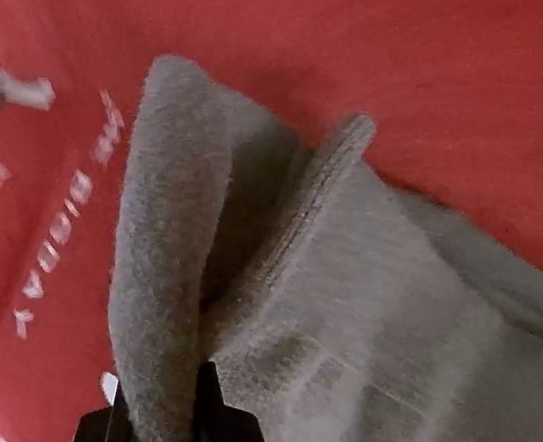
Estimate the camera's range to the grey garment at pixel [385, 351]. Answer in cm.
Roughly 16.1 centimeters.
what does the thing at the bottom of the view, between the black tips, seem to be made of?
soft knit fabric
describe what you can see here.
a grey piece of fabric, probably a garment, is bunched up with part of it between black gripper tips at the bottom edge. behind it is a red surface that looks like cloth, with some pale lettering running diagonally on the left. the picture is a bit blurry.
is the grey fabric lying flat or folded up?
folded and bunched up
Looking at this photo, what's the depth of pixel [53, 199] in cm?
Roughly 46.4 centimeters.
